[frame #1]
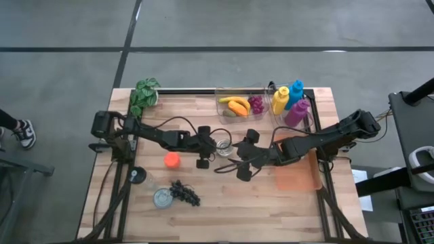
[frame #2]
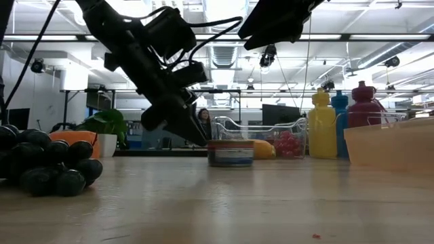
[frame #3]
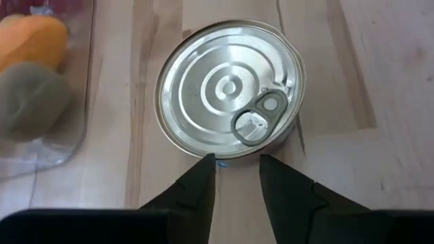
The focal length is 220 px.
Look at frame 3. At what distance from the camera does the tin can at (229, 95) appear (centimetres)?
12.2 centimeters

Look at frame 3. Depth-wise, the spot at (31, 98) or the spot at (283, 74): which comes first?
the spot at (283, 74)

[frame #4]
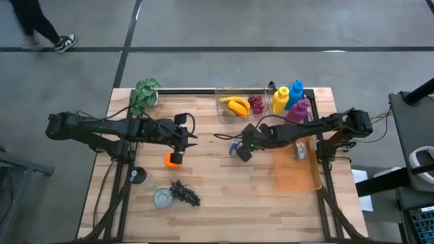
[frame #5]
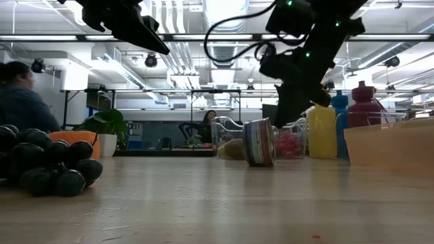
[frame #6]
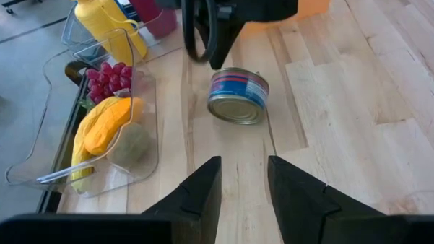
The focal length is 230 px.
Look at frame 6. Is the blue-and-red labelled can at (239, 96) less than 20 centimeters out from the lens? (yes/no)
no

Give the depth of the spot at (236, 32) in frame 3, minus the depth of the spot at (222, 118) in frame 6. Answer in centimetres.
-22.0 centimeters

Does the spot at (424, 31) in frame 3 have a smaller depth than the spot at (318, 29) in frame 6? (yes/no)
yes

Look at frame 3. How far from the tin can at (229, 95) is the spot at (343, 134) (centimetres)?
7.3 centimeters

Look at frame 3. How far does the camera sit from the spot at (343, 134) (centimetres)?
13.2 centimeters

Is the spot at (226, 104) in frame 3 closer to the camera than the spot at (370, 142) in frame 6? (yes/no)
yes

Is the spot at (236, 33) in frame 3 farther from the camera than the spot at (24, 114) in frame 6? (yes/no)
no

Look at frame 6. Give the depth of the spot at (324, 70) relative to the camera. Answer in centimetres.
35.9 centimeters

